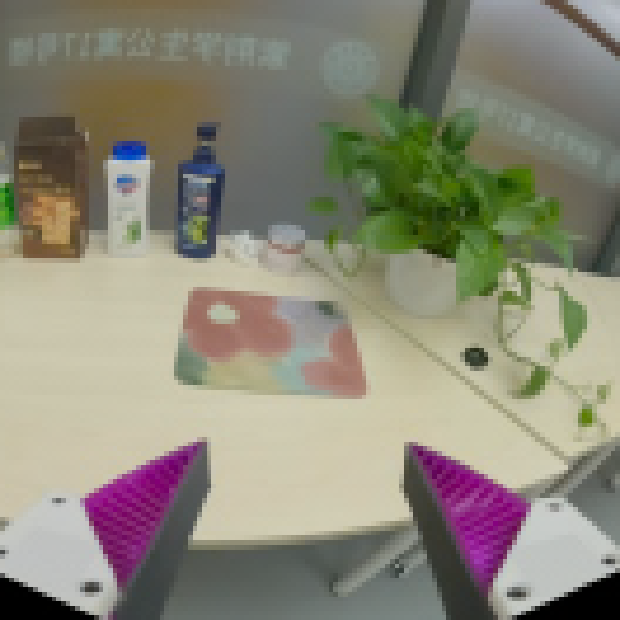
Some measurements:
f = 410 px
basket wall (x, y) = Not in the image.
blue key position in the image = Not in this picture.
